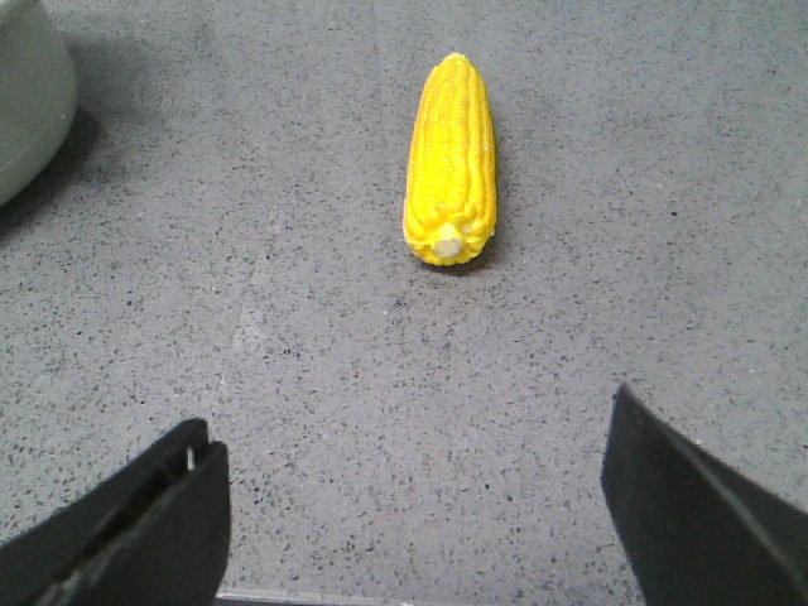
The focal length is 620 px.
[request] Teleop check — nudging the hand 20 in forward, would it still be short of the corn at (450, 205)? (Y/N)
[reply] N.
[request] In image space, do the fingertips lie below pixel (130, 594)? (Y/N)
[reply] N.
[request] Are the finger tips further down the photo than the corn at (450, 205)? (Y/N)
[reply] Y.
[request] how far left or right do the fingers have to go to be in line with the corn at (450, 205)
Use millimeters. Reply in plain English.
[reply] With respect to the gripper tips, the lateral displacement of the corn at (450, 205) is 20 mm to the right.
